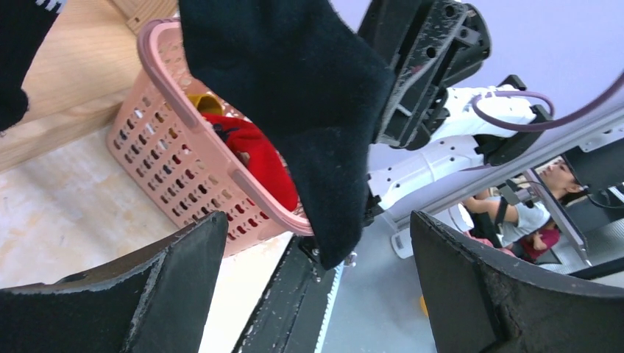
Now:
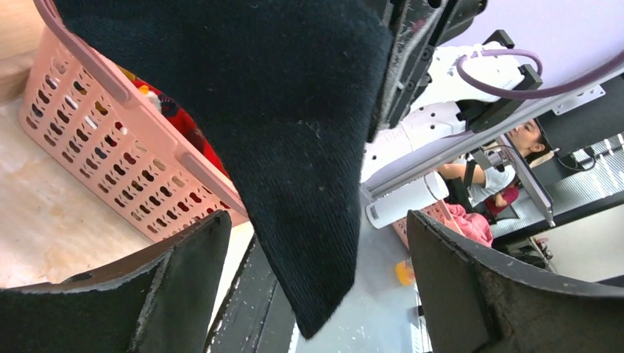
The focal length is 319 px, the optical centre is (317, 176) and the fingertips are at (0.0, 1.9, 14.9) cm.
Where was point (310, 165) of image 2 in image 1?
[332, 152]
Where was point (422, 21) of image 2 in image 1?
[419, 66]
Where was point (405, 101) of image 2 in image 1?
[413, 125]
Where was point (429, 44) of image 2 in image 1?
[432, 84]
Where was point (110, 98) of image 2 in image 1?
[182, 125]
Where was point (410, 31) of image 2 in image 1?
[410, 72]
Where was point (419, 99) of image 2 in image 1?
[438, 131]
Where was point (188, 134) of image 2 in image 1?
[238, 155]
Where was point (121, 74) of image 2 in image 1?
[192, 106]
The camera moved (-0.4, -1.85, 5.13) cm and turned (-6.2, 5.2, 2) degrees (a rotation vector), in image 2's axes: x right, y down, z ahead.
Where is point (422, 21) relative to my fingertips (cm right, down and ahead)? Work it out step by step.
Same point in image 1: (419, 66)
Lens distortion: small
Without the rotation = (419, 66) rotated by (6.2, -5.2, -2) degrees = (387, 26)
Parallax in x = 387 - 422 = -35 px
Pixels from centre = 387 - 317 = 70 px
Depth = (focal length · move right - pixels from centre · move ahead) / parallax = (319 · (-0.4) - 70 · 5.13) / (-35) = (-127.6 - 359.1) / (-35) = -486.7 / (-35) = 13.9 cm
Right of the camera = (x - centre x) · depth / focal length = (422 - 317) · 13.9 / 319 = 4.6 cm
Down from the camera = (y - centre y) · depth / focal length = (21 - 176) · 13.9 / 319 = -6.8 cm
From the fingertips = (right, down, depth) - fingertips = (4.6, -6.8, 13.9) - (0.0, 1.9, 14.9) = (4.6, -8.7, -1.0) cm
Would the fingertips close on that exact spot? no
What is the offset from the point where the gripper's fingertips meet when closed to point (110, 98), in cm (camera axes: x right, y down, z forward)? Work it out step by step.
Same point in image 1: (182, 125)
Lens distortion: small
Without the rotation = (182, 125) rotated by (6.2, -5.2, -2) degrees = (140, 91)
Parallax in x = 140 - 110 = 30 px
Pixels from centre = 140 - 317 = -177 px
Depth = (focal length · move right - pixels from centre · move ahead) / parallax = (319 · (-0.4) - (-177) · 5.13) / 30 = (-127.6 - (-908.01)) / 30 = 780.41 / 30 = 26.0 cm
Right of the camera ≈ -17.1 cm
Down from the camera ≈ -6.5 cm
From the fingertips = (right, down, depth) - fingertips = (-17.1, -6.5, 26.0) - (0.0, 1.9, 14.9) = (-17.1, -8.4, 11.1) cm
Would the fingertips close on that exact spot? no
